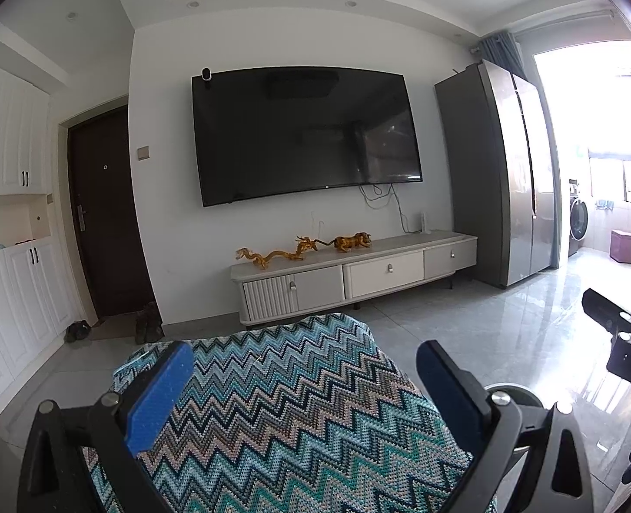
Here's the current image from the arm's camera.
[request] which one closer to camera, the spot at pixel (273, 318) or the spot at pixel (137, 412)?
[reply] the spot at pixel (137, 412)
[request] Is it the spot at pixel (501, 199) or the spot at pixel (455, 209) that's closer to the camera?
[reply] the spot at pixel (501, 199)
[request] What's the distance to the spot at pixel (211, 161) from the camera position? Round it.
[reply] around 1.5 m
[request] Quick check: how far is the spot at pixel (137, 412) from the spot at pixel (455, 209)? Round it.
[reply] around 2.4 m
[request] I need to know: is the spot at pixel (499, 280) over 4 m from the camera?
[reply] no
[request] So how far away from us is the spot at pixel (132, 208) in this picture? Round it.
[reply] around 1.9 m
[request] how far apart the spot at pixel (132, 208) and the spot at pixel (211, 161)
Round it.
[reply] around 1.1 m
